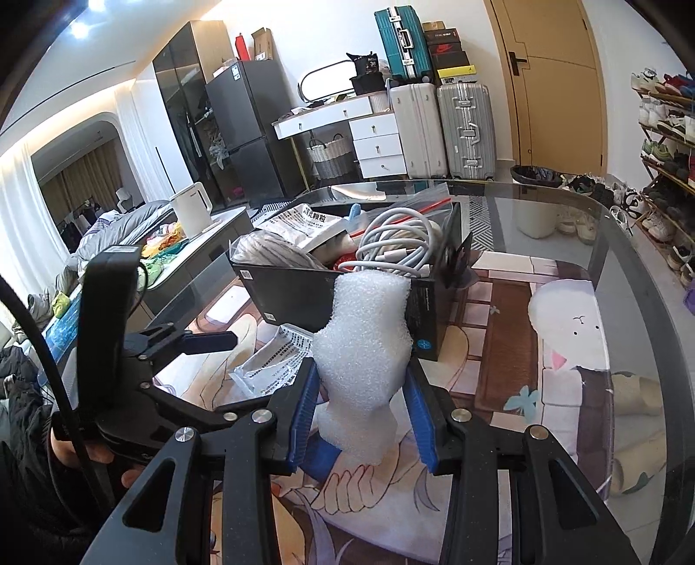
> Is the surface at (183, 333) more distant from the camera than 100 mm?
yes
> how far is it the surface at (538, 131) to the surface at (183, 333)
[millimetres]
Best guess: 2531 mm.
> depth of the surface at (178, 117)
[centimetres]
The depth is 191.1 cm.
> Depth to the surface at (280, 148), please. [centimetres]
The depth is 200.8 cm.
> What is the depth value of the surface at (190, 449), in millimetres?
Roughly 56 mm from the viewpoint.
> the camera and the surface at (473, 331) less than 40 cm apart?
yes
